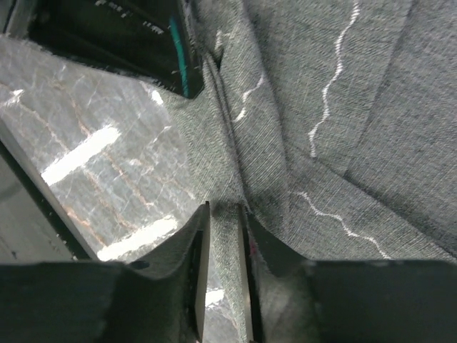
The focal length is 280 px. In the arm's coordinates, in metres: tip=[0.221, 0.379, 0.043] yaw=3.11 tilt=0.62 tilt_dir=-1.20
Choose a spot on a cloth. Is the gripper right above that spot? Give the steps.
Cloth: pixel (319, 125)
Where the gripper would land: (223, 210)
Error right in the image: about 0.046 m
Error up in the image: about 0.044 m
Image right, in the arm's axes = (cos(yaw), sin(yaw)) = (cos(3.11), sin(3.11)) = (-1.000, 0.032)
Image up, in the arm's axes = (-sin(yaw), cos(yaw)) = (-0.032, -1.000)
Move = error right * image right + error up * image up = 0.046 * (-1.000, 0.032) + 0.044 * (-0.032, -1.000) = (-0.047, -0.043) m
New position = tip + move = (0.221, 0.379) + (-0.047, -0.043) = (0.174, 0.336) m
Length of the move = sqrt((-0.047)^2 + (-0.043)^2) = 0.064 m
Lined up (within 0.02 m)? 0.064 >= 0.02, so no
